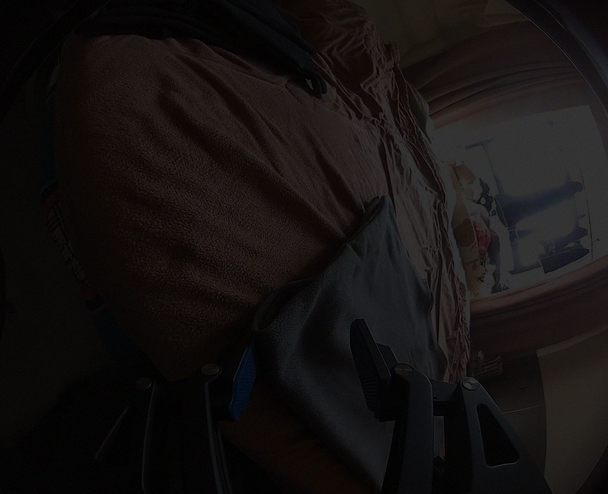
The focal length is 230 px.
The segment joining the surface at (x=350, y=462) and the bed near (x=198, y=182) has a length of 22.4 centimeters.
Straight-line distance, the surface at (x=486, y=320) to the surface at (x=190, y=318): 206.7 centimeters.
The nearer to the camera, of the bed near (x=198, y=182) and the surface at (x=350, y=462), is the bed near (x=198, y=182).
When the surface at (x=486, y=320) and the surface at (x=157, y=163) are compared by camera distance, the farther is the surface at (x=486, y=320).
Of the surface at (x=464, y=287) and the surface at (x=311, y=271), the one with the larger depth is the surface at (x=464, y=287).
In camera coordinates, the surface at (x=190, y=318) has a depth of 9.6 centimeters.
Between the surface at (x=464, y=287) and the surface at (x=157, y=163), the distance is 121.5 centimeters.
